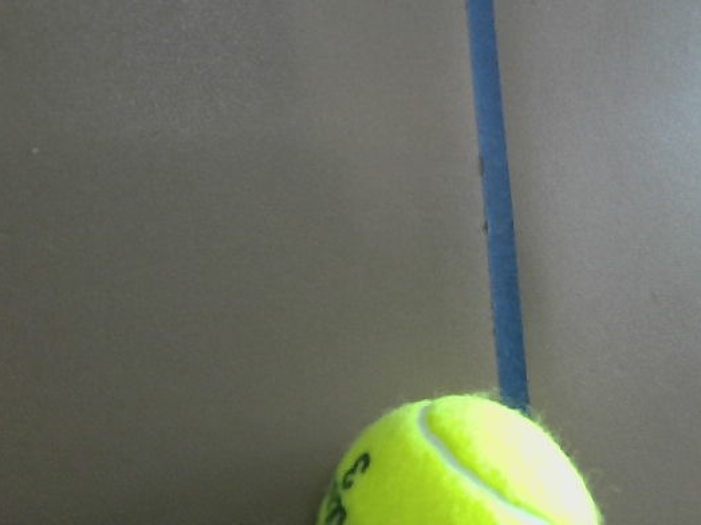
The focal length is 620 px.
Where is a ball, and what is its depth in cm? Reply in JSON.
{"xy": [453, 458], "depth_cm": 12.9}
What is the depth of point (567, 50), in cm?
22.2
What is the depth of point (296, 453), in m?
0.177
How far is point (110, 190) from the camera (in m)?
0.172
